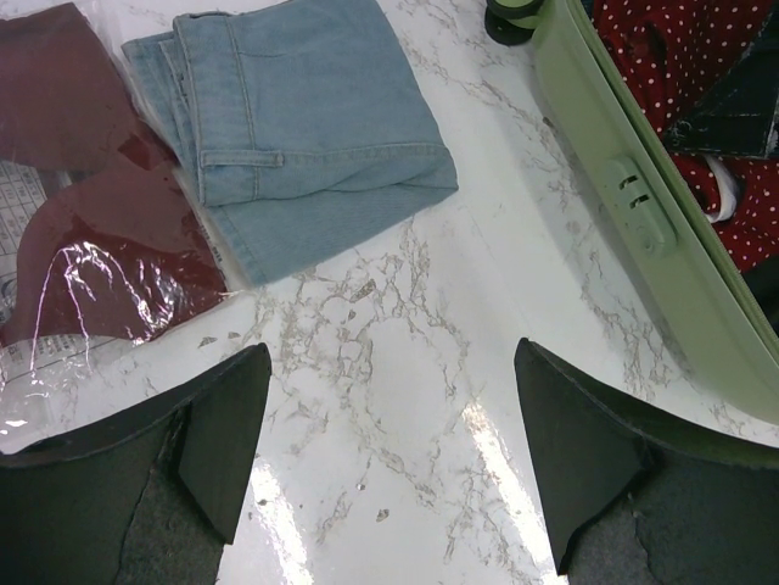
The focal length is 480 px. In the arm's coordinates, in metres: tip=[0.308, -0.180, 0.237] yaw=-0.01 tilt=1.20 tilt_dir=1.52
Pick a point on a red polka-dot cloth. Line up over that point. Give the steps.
Red polka-dot cloth: at (672, 48)
Spot straight below the gripper: (367, 410)
Gap right in the image ≈ 0.212 m
Gap up in the image ≈ 0.243 m
Image right, in the arm's axes = (cos(yaw), sin(yaw)) = (cos(-0.01), sin(-0.01)) = (1.000, -0.010)
Image up, in the arm's axes = (-sin(yaw), cos(yaw)) = (0.010, 1.000)
Move = gap right × image right + gap up × image up = 0.212 × (1.000, -0.010) + 0.243 × (0.010, 1.000) = (0.214, 0.241) m
New position = tip + move = (0.308, -0.180) + (0.214, 0.241) = (0.522, 0.061) m
Length of the move = √(0.214² + 0.241²) = 0.322 m
Lined up before the move (within 0.02 m)? 0.322 ≥ 0.02, so no
